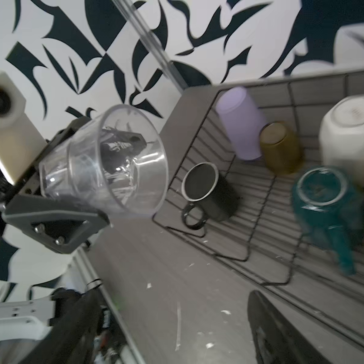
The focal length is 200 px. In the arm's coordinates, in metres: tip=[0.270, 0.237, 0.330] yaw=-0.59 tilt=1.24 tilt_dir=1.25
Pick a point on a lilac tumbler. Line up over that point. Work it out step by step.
Lilac tumbler: pixel (241, 123)
Where the gripper would land: (306, 338)
Error right in the image ≈ 0.025 m (as if seen from straight overhead; perspective puts the point's pixel left of the landing spot)
Error up in the image ≈ 0.311 m
Image right, in the arm's axes = (cos(yaw), sin(yaw)) = (cos(-0.59), sin(-0.59)) = (0.831, -0.556)
Image up, in the arm's axes = (-sin(yaw), cos(yaw)) = (0.556, 0.831)
Move = error right × image right + error up × image up = 0.025 × (0.831, -0.556) + 0.311 × (0.556, 0.831) = (0.194, 0.245) m
Goal = tip + move = (0.270, 0.237) + (0.194, 0.245) = (0.464, 0.482) m
Length of the move = √(0.194² + 0.245²) = 0.313 m
Lined up already (within 0.02 m)? 0.313 ≥ 0.02, so no
